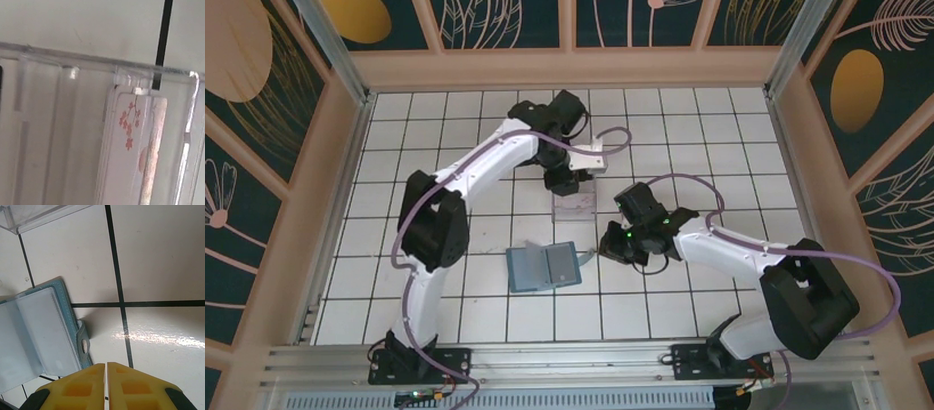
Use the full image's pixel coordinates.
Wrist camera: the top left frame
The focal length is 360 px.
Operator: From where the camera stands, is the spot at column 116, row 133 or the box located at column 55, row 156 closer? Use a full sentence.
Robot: Between the spot at column 116, row 133 and the box located at column 55, row 156, the one more in the foreground is the spot at column 116, row 133.
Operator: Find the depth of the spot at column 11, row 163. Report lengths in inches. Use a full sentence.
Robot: Measured from the camera, the spot at column 11, row 163 is 7.5 inches away.
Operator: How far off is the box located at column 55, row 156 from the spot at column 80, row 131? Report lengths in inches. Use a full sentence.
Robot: The segment joining the spot at column 80, row 131 and the box located at column 55, row 156 has a length of 0.8 inches.
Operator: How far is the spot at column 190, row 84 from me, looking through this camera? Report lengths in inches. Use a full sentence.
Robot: Looking through the camera, the spot at column 190, row 84 is about 7.3 inches away.
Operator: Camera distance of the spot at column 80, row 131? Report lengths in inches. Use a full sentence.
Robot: The distance between the lens and the spot at column 80, row 131 is 7.4 inches.
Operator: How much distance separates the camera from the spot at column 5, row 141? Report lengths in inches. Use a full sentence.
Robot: The spot at column 5, row 141 sits 7.5 inches from the camera.
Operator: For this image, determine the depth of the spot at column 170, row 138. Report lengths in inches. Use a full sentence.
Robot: The spot at column 170, row 138 appears at a camera distance of 7.3 inches.
